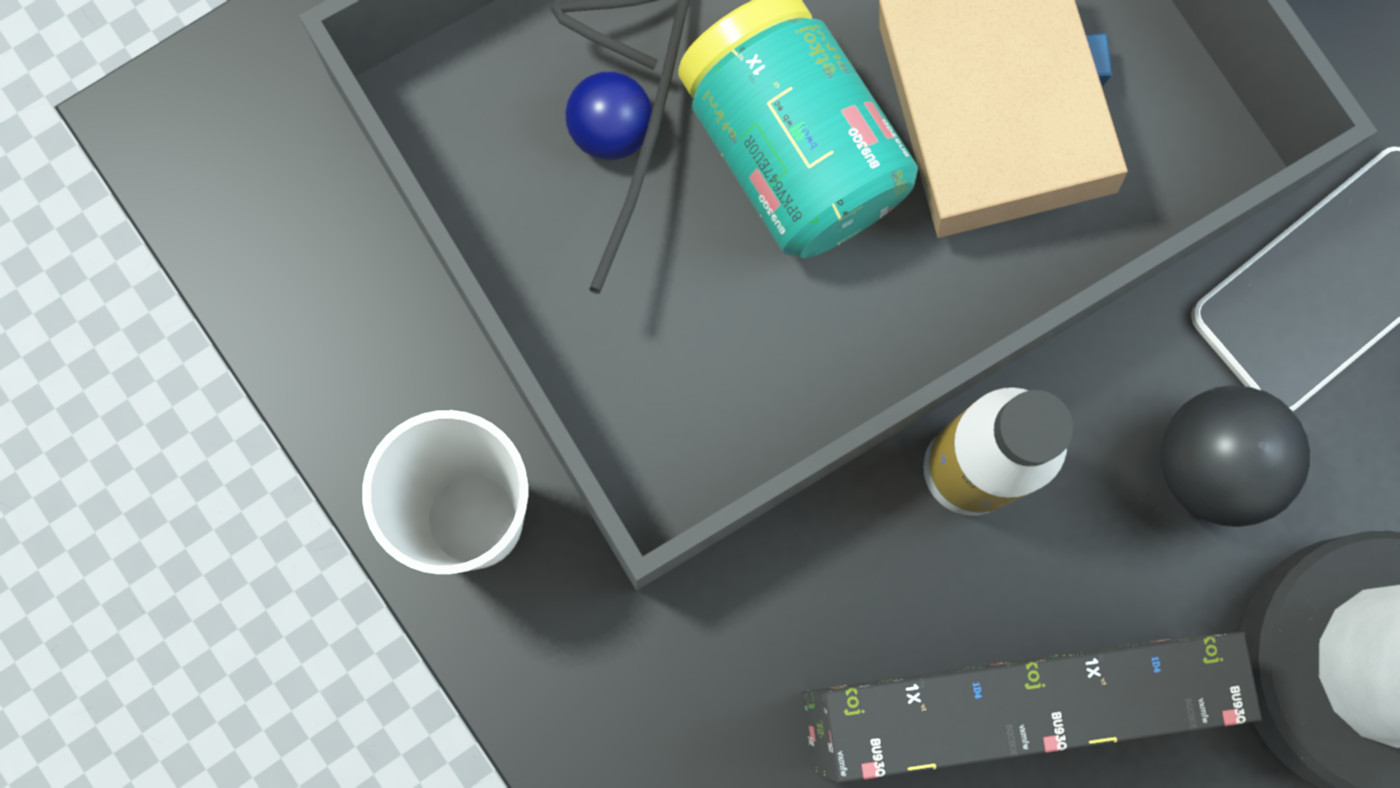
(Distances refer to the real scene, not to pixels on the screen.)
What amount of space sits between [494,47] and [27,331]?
869 millimetres

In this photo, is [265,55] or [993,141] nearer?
[993,141]

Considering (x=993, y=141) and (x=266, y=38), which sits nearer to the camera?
(x=993, y=141)

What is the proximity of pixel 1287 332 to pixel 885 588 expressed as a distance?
0.238m

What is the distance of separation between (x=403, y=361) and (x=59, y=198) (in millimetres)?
885

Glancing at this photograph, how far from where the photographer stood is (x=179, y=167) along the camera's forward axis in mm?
782

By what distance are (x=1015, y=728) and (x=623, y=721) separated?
188 mm

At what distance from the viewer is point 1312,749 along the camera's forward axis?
71.8 cm

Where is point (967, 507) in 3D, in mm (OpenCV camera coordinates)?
(126, 53, 742)

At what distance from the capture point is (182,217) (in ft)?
2.552

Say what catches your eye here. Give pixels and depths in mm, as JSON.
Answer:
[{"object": "box", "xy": [1030, 706], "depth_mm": 659}, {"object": "jar", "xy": [796, 125], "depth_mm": 718}]

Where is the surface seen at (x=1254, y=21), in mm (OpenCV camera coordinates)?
(267, -179, 760)

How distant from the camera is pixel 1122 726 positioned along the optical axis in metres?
0.659

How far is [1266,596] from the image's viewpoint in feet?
2.438

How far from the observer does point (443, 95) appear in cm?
79.1

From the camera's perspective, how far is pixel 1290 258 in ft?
2.587

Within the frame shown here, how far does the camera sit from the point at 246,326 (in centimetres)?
76.9
